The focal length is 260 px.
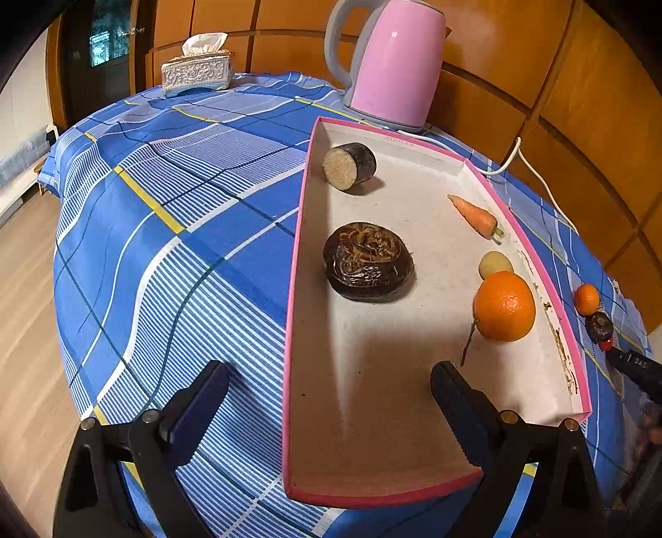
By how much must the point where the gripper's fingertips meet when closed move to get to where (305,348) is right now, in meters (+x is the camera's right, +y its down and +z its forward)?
(-0.010, -0.009, -0.022)

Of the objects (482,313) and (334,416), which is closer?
(334,416)

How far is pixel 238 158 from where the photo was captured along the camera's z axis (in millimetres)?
207

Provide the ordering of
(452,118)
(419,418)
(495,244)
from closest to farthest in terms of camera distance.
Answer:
(419,418) < (495,244) < (452,118)

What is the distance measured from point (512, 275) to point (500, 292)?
0.052ft

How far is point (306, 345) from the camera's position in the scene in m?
0.110

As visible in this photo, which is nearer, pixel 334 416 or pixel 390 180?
pixel 334 416

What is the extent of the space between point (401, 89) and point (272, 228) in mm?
322

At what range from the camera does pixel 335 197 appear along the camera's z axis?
7.29 inches

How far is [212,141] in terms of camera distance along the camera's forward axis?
0.229 metres

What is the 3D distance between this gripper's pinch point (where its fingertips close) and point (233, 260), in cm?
7.3

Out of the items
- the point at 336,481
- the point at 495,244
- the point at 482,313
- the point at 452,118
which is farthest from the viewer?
the point at 452,118

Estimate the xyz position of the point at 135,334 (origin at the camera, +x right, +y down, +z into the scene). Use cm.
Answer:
(-13.1, 3.1, 13.4)

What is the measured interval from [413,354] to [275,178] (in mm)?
164

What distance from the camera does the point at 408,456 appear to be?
0.090 m

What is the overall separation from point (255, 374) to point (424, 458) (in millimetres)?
89

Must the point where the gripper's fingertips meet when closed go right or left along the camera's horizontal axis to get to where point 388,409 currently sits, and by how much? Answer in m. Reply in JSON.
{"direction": "right", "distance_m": 0.027}

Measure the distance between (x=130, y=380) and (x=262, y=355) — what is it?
0.112 meters

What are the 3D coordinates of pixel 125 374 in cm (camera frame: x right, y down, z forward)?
(-14.3, 6.1, 13.0)

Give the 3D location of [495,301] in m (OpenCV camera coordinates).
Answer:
(0.091, 0.007, 0.117)

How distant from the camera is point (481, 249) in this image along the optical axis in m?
0.189

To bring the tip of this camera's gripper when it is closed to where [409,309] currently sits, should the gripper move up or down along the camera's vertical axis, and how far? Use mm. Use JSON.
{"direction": "up", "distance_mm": 23}

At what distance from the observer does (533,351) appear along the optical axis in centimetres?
13.6

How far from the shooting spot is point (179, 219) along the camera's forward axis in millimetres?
146

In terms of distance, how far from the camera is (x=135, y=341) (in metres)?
0.135

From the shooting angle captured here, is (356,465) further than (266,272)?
No

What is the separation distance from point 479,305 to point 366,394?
8.3 cm
